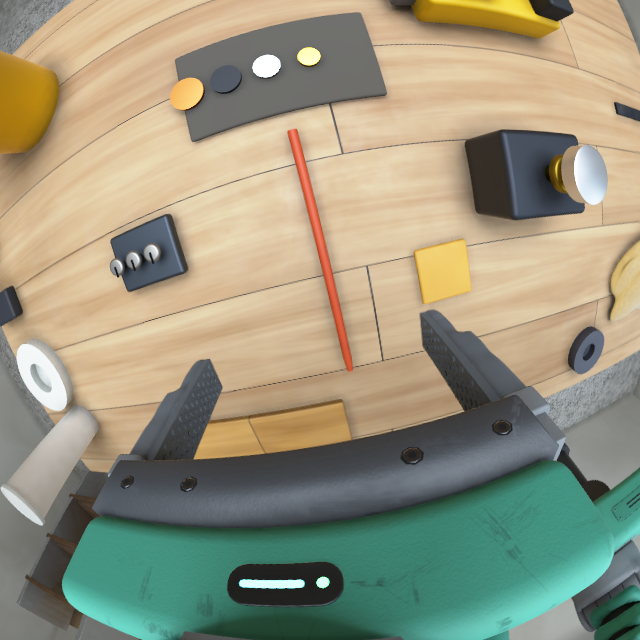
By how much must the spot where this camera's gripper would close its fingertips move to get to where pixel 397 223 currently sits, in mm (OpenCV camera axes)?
(97, -135, 191)

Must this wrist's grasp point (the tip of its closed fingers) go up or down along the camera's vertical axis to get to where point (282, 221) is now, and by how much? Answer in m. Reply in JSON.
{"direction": "up", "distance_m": 0.134}

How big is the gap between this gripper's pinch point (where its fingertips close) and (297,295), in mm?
231

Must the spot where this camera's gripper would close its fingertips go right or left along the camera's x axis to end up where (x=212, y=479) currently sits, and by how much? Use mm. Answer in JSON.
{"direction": "left", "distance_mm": 22}

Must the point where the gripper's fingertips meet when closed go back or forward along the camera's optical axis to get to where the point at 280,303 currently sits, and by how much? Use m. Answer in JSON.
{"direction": "forward", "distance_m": 0.228}

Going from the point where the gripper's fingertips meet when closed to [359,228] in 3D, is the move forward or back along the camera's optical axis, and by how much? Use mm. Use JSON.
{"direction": "forward", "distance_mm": 193}

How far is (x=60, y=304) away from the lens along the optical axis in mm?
368

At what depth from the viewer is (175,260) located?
335mm

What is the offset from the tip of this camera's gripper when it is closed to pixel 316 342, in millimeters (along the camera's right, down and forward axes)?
(-2, 13, 251)

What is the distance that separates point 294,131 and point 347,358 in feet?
0.963

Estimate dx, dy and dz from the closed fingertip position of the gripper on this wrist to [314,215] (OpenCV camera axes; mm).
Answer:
(-4, -136, 175)

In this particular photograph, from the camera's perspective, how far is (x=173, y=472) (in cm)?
6.2

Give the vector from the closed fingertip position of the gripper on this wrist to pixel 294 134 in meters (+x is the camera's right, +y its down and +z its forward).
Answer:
(-0.026, -0.225, 0.137)

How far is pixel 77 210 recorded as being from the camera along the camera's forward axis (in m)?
0.314

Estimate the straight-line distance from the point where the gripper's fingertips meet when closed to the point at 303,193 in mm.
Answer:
233

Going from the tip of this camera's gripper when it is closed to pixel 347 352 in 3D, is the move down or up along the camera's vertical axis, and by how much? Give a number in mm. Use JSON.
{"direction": "down", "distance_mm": 26}

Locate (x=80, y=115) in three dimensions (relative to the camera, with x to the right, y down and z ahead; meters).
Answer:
(-0.345, -0.294, 0.257)

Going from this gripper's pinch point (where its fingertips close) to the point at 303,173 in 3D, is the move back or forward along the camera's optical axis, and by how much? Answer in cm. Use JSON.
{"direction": "forward", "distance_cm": 15.6}
